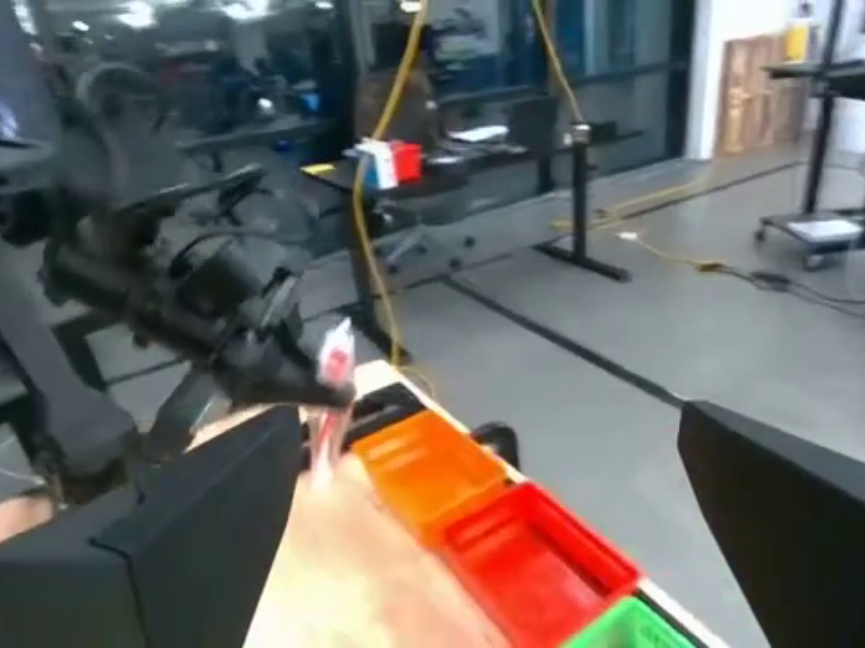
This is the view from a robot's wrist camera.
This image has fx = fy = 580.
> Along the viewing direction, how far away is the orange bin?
About 25.7 inches.
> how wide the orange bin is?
About 4.5 inches.
